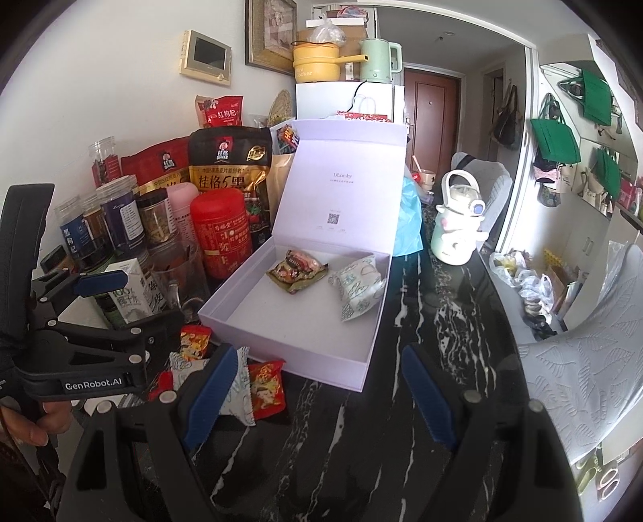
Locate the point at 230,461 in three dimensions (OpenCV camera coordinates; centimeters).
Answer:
(-9.3, 19.4, 19.5)

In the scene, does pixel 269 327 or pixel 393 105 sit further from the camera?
pixel 393 105

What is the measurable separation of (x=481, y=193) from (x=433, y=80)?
3.59m

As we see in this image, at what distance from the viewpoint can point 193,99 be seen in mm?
484

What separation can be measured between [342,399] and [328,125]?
46.5 cm

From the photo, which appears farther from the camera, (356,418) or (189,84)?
(189,84)

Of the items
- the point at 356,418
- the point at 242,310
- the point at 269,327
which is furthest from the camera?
the point at 242,310

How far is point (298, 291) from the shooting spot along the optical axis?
411mm

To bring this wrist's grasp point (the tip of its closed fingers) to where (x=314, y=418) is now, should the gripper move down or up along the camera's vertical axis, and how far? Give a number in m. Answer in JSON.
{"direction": "down", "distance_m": 0.119}

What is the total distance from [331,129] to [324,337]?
15.18 inches

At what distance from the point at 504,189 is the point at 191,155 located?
79.8 cm

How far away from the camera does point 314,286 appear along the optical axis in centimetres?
42.1

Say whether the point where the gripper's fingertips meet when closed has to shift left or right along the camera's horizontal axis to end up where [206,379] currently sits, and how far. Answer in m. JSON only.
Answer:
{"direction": "left", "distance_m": 0.044}

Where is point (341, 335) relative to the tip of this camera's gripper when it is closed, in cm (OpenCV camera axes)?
(3.1, 4.3, 20.8)

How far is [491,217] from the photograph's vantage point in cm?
55.6

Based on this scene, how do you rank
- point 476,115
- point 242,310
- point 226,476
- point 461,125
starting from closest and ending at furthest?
1. point 226,476
2. point 242,310
3. point 476,115
4. point 461,125

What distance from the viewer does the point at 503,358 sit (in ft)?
0.92

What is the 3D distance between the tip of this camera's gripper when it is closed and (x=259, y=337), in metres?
0.16

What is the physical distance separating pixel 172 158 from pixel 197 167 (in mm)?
82

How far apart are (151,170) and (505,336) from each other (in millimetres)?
763

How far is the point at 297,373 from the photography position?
28.9 cm

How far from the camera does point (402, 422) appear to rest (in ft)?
0.76

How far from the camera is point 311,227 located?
0.44m

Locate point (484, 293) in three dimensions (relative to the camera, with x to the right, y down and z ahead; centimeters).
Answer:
(32.2, 2.9, 40.2)

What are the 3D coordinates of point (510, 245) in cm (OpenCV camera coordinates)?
(170.6, -29.4, 169.6)

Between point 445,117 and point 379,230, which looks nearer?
point 379,230

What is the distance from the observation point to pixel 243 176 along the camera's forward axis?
44.1 cm
